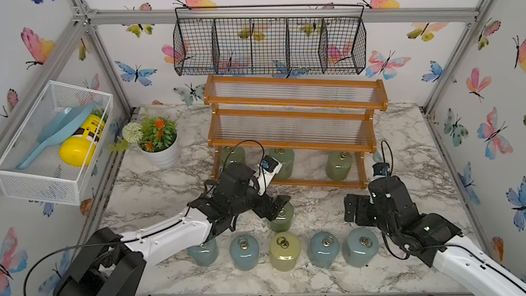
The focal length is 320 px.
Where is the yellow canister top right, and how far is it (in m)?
(285, 248), 0.805 m
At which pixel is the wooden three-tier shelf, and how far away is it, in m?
(320, 132), 1.165 m
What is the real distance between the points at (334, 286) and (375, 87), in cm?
55.4
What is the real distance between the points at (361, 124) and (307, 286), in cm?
52.3
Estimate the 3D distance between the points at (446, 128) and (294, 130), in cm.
56.3
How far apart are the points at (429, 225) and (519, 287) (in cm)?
14.3
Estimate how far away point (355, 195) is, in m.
0.737
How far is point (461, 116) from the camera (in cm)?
109.3
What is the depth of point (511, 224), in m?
0.852
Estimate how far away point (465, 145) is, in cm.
109.0
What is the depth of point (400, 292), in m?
0.822
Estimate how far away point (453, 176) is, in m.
1.097
